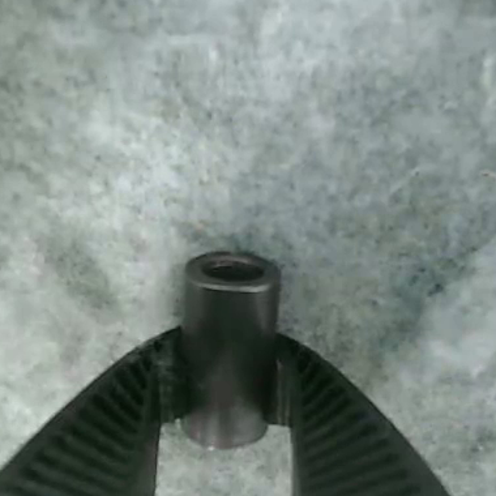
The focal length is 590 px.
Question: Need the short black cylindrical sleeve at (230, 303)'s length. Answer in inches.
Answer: It comes to about 1.5 in.

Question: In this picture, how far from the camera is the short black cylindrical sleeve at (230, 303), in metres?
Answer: Looks like 0.102 m.

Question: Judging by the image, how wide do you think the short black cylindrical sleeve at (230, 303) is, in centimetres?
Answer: My estimate is 1.7 cm.

